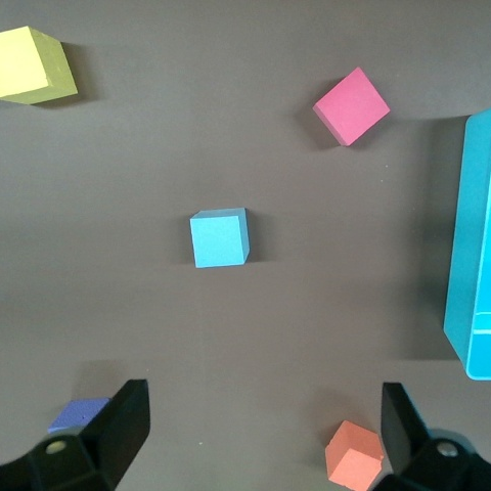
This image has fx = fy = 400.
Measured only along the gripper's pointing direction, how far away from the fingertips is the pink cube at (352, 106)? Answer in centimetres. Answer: 29.2 cm.
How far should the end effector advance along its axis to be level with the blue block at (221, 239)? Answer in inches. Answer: 12.0 in in the pointing direction.
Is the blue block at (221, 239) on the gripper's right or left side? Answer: I'd say left.
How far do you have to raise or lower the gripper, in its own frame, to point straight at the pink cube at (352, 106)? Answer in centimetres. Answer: It's 18.1 cm up.
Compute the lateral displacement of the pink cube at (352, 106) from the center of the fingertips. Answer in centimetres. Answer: I'd say 7.6 cm right.
